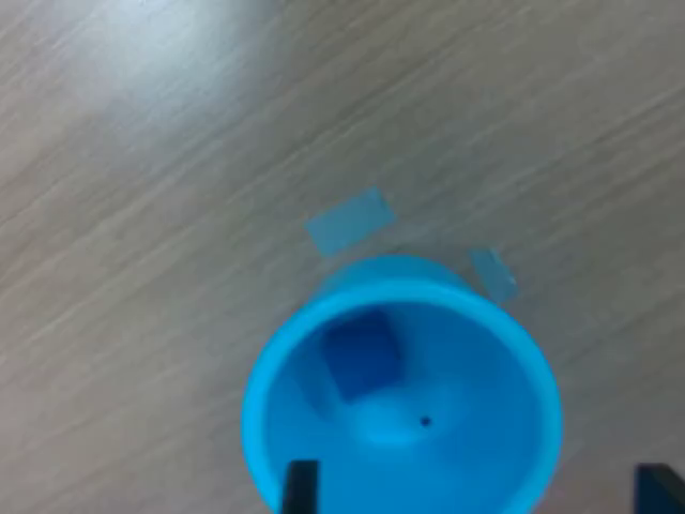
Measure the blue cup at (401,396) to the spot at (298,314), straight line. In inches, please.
Roughly 3.7 inches.
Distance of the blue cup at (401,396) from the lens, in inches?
About 10.8 inches.
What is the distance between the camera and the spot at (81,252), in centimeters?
The depth is 27.0 centimeters.
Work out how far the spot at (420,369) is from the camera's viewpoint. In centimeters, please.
About 27.2 centimeters from the camera.
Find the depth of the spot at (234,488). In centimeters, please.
It's roughly 29.5 centimeters from the lens.
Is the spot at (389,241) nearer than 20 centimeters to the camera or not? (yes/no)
No
